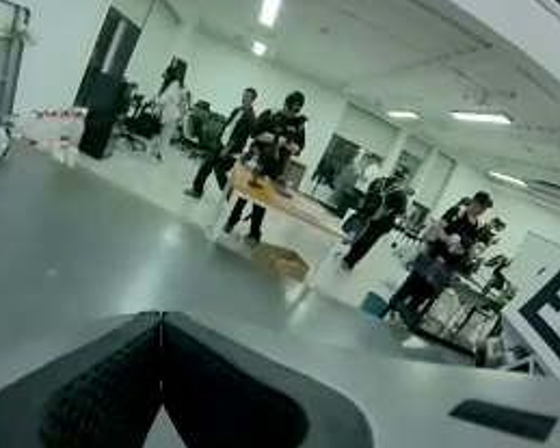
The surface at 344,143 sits 5.851 m from the camera.
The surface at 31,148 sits 2.077 m from the camera.
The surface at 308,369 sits 1.623 m from the camera.
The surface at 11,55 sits 1.567 m from the camera.
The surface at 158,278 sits 1.636 m from the camera.
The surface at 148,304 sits 1.405 m from the camera.
